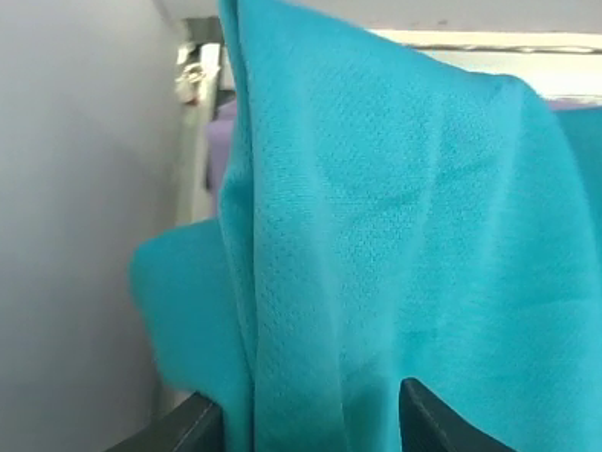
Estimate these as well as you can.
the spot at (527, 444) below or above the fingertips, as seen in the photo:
below
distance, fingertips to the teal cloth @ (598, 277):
94 mm
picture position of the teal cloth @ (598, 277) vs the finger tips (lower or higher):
higher
